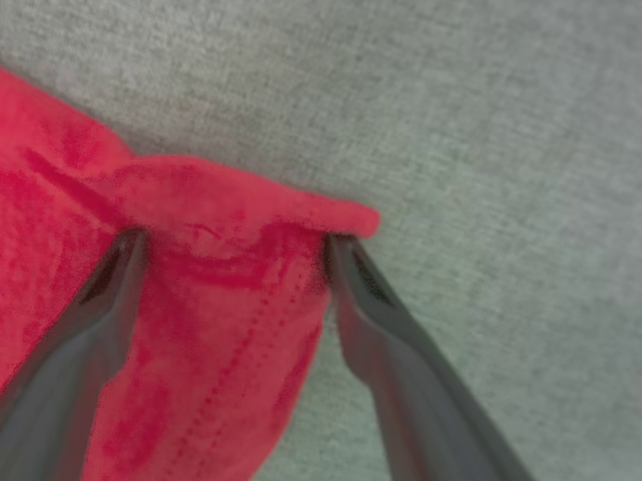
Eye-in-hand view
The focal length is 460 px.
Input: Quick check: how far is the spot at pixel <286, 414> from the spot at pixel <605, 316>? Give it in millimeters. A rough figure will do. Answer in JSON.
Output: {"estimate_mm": 77}
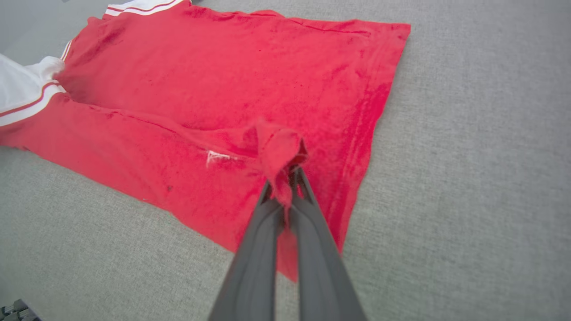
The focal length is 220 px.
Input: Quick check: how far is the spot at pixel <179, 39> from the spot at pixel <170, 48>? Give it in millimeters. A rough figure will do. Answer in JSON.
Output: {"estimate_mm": 16}
